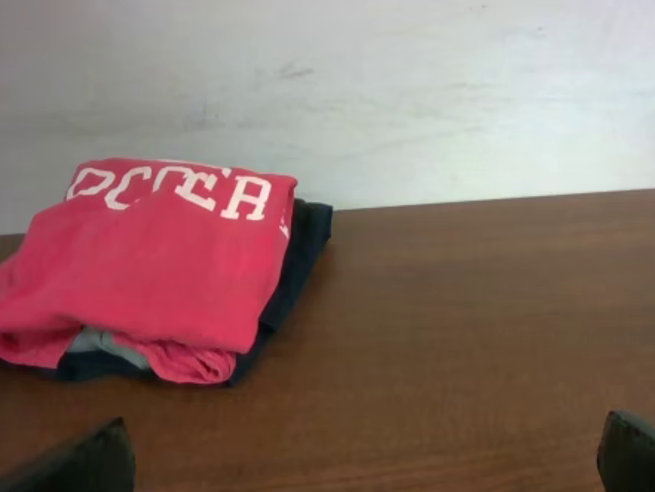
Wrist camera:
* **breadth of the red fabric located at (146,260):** 20.2 centimeters
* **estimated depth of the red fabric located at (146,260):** 34.4 centimeters
